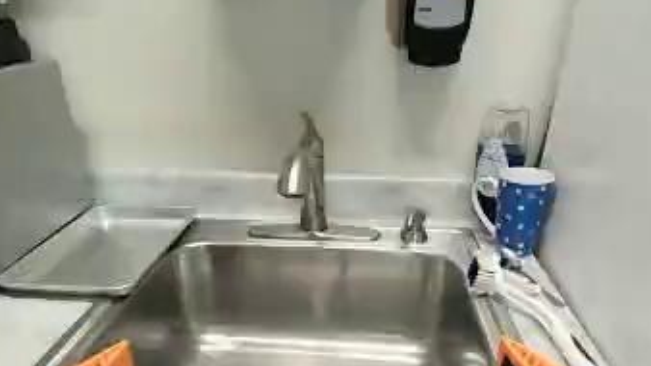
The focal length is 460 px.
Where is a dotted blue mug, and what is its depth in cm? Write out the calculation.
Position in the image: (526, 189)
Opposite edges: (526, 168), (526, 255)
Apparent size = 255 − 168 = 87 px
Actual size ≈ 15.1 cm
Depth = focal length × actual size ÷ apparent size = 460 × 15.1 ÷ 87 = 79.8 cm
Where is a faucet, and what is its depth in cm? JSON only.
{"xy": [299, 180], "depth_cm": 65.5}
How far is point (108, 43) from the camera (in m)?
0.890
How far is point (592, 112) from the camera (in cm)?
66.2
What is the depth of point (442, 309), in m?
0.838
